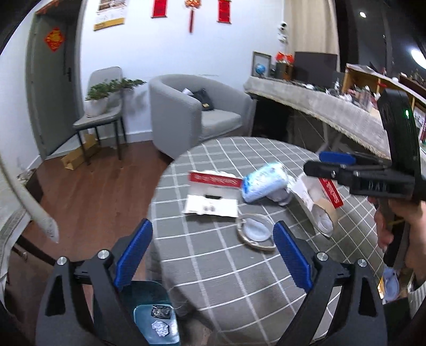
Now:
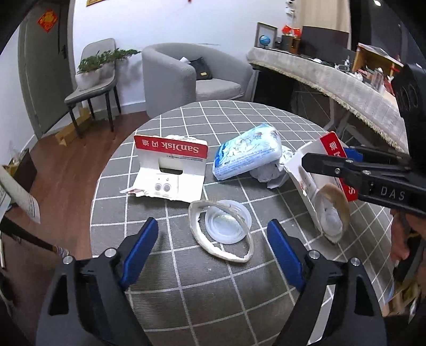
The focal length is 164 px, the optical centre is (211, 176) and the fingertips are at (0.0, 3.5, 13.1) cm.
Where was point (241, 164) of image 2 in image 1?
[263, 190]
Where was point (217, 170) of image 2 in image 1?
[246, 195]
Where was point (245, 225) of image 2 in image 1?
[270, 228]
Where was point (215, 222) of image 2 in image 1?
[250, 229]
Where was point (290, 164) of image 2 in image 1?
[294, 188]
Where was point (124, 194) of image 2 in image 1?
[180, 214]
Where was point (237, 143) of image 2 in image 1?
[258, 175]
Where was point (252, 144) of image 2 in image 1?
[269, 176]
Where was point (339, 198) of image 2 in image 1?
[329, 207]
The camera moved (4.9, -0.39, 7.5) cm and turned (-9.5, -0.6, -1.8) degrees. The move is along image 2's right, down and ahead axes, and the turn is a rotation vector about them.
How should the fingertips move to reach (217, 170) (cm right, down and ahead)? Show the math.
Match in image 1: (246, 195)
Lens distortion: small
Without the rotation = (246, 195) rotated by (9.5, 0.6, 1.8) degrees = (247, 169)
Disparity in x = 247 - 217 = 30 px
Pixels from centre = 247 - 211 = 36 px
Depth = (focal length * move right - pixels from centre * move ahead) / disparity = (164 * 4.9 - 36 * 7.5) / 30 = (803.6 - 270) / 30 = 533.6 / 30 = 17.8 cm
Right of the camera = (x - centre x) * depth / focal length = (217 - 211) * 17.8 / 164 = 0.7 cm
Down from the camera = (y - centre y) * depth / focal length = (170 - 176) * 17.8 / 164 = -0.7 cm
Offset = (right, down, depth) - fingertips = (0.7, -0.7, 17.8) - (0.0, 3.5, 13.1) = (0.7, -4.2, 4.7) cm
Is that point where the fingertips would close? no
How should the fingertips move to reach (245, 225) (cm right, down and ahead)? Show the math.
Match in image 1: (270, 228)
Lens distortion: too large to triangulate
Estimated depth: about 12.9 cm
Right of the camera: about 2.8 cm
Down from the camera: about 4.0 cm
Offset = (right, down, depth) - fingertips = (2.8, 4.0, 12.9) - (0.0, 3.5, 13.1) = (2.8, 0.5, -0.2) cm
Is that point where the fingertips would close? maybe
